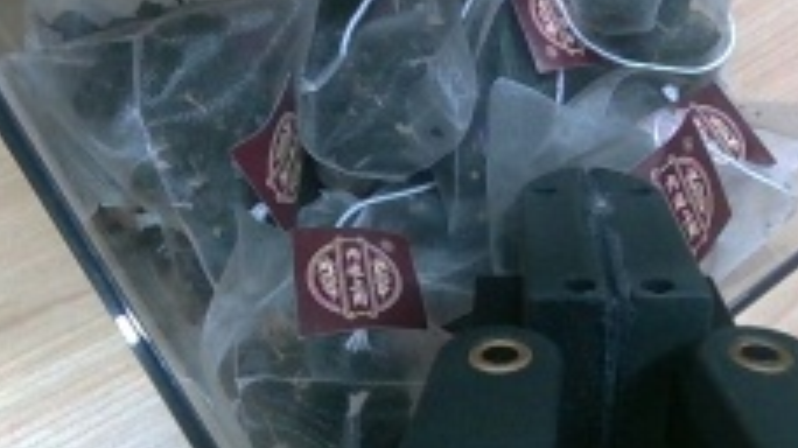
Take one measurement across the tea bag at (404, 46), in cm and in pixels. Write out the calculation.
Actual size ~ 2.6 cm
Edges: (310, 58), (463, 40)
Apparent size = sqrt((463 - 310)**2 + (58 - 40)**2) = 154 px
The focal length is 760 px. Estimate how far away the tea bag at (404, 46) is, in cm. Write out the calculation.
Depth = focal length * actual size / apparent size = 760 * 2.6 / 154 = 12.8 cm
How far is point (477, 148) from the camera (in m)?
0.121
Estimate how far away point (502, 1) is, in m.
0.137
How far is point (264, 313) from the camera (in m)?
0.111
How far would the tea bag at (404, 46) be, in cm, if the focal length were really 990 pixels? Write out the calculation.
Depth = focal length * actual size / apparent size = 990 * 2.6 / 154 = 16.7 cm
